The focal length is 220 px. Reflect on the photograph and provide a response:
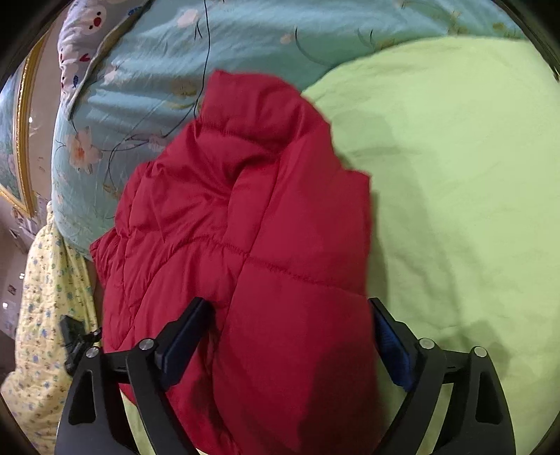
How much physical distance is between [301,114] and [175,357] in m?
0.151

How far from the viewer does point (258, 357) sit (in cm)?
9.0

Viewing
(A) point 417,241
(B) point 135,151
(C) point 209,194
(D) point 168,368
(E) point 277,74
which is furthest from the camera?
(B) point 135,151

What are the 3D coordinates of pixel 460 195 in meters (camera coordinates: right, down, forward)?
(0.112, -0.028, 0.101)

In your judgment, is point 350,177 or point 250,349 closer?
point 250,349

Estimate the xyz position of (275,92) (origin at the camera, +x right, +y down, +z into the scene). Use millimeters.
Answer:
(-6, -105, 129)

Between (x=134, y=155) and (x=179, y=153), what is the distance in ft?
0.762

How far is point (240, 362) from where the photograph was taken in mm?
92

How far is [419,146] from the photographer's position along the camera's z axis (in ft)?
0.417

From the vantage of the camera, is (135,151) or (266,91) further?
(135,151)

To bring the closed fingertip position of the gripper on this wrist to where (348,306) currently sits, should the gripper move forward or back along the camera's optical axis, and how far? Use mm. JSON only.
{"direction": "back", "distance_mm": 36}

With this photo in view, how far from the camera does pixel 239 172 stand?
5.41 inches

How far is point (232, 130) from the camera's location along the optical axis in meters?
0.136

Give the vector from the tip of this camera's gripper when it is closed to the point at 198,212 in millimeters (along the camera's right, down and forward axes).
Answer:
(-59, -55, 10)

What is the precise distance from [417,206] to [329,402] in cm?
12.5

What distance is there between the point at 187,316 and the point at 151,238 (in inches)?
3.68

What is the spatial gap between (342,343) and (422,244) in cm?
7.8

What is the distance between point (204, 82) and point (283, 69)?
10.2 cm

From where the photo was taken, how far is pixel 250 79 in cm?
12.9

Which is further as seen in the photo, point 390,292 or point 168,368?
point 390,292

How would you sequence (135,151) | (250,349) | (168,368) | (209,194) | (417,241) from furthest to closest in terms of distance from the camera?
(135,151)
(209,194)
(417,241)
(250,349)
(168,368)

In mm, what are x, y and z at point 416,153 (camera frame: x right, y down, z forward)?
(98, -63, 128)

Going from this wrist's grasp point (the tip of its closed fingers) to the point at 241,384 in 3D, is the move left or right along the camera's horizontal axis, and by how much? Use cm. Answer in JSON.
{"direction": "left", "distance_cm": 2.2}

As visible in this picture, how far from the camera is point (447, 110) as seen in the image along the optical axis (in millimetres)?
114

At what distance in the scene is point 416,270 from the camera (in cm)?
11.1

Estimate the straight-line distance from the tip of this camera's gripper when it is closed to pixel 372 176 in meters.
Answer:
0.109

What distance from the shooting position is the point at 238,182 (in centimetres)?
13.4
